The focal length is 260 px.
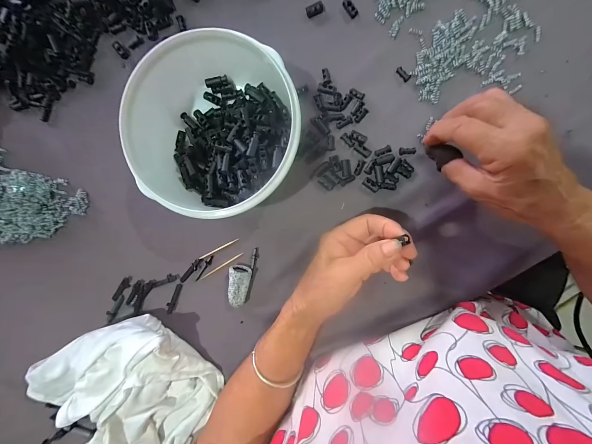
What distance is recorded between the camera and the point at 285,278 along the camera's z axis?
30.7 cm

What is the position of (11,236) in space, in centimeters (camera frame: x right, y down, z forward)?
(-35.8, 1.9, 32.8)

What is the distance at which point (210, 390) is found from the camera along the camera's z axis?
307mm

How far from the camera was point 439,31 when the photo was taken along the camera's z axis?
0.894ft

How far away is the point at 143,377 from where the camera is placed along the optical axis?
0.906 feet

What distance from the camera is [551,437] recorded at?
145 mm

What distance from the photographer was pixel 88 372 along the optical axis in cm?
27.6

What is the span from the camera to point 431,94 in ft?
0.912

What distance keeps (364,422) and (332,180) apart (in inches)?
8.63

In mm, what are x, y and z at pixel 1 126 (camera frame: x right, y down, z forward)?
(-367, -118, 324)

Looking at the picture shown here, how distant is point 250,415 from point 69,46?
0.451m

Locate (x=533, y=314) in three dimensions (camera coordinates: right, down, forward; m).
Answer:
(0.300, 0.118, 0.328)

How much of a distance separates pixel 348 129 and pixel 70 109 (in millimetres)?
338

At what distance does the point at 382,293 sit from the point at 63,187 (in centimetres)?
40.7

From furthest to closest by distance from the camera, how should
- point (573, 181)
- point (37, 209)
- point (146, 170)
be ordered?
point (37, 209) → point (146, 170) → point (573, 181)

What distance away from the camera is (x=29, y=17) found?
0.283 metres

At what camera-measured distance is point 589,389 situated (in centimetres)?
18.6

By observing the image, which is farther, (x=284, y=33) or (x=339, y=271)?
(x=284, y=33)

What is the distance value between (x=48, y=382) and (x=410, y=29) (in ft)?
1.843

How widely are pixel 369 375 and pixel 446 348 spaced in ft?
0.229

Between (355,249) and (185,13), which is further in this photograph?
(185,13)

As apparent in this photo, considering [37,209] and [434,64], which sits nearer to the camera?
[434,64]

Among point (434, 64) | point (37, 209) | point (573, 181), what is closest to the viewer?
point (573, 181)
